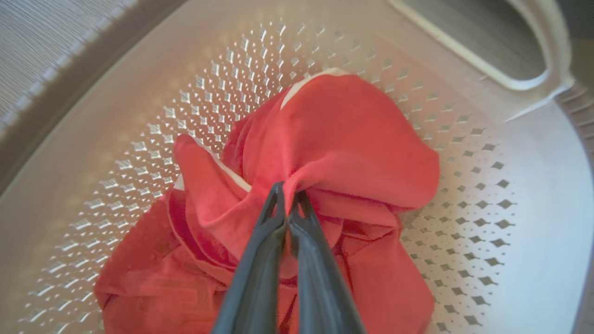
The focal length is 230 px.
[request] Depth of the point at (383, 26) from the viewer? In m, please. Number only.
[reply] 0.13
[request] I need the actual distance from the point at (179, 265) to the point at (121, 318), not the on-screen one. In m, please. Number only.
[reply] 0.05
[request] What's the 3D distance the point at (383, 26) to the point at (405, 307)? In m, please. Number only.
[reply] 0.17
